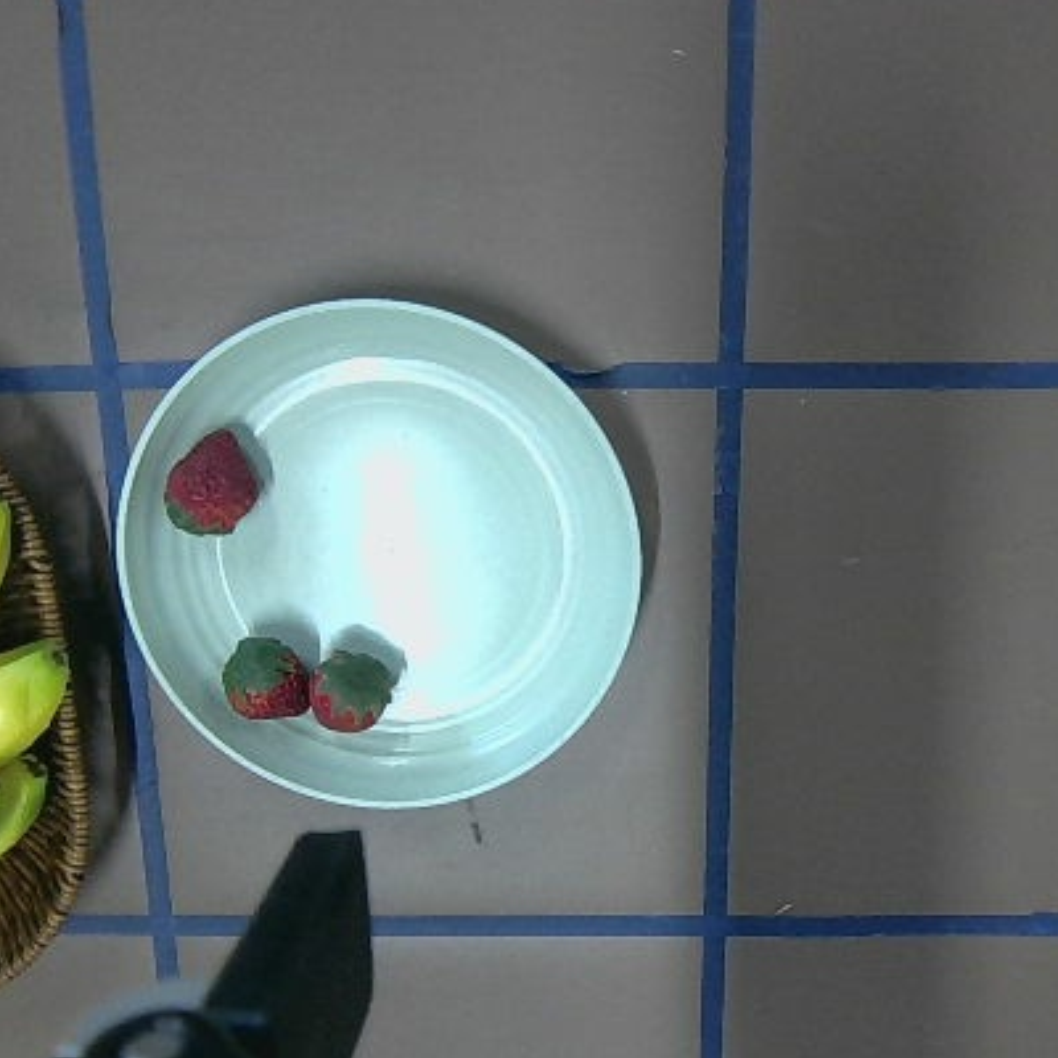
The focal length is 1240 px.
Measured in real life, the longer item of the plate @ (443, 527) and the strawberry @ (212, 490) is the plate.
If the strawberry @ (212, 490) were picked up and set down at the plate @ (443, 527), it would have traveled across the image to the right.
